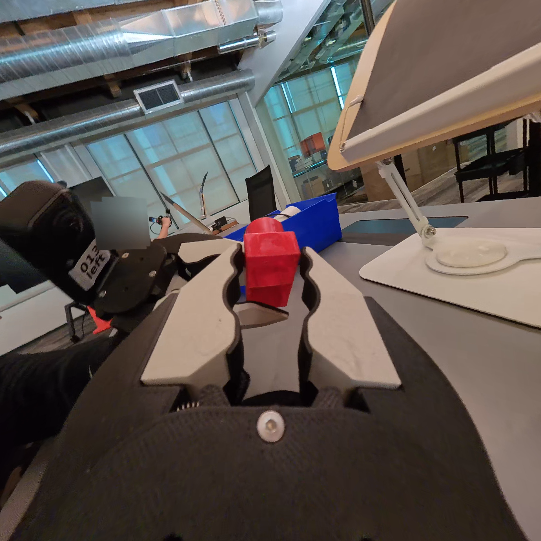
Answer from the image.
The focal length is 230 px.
Query: the camera and pixel x=4, y=96 less than 480cm apart?
Result: yes
Query: Who is nearer to the camera, pixel x=467, y=325 or pixel x=138, y=107?
Result: pixel x=467, y=325
Query: distance from pixel x=532, y=44 to pixel x=126, y=316? A rough figure will do.
Result: 34cm
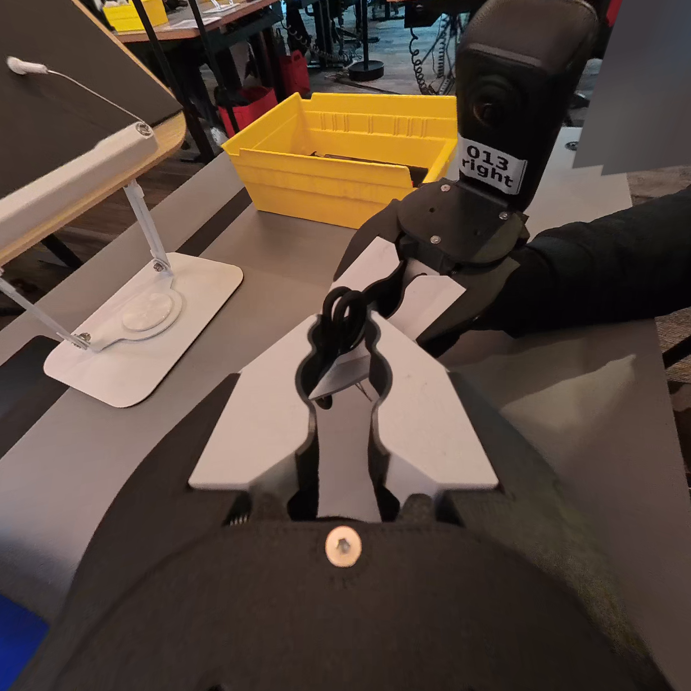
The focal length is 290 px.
Query: the camera and pixel x=284, y=307 less than 20cm apart?
Result: no
Query: Who is nearer to the camera, pixel x=192, y=94 or pixel x=682, y=503?
Result: pixel x=682, y=503
Query: distance from pixel x=653, y=415 to pixel x=584, y=356? A rough figure will do.
Result: 7cm
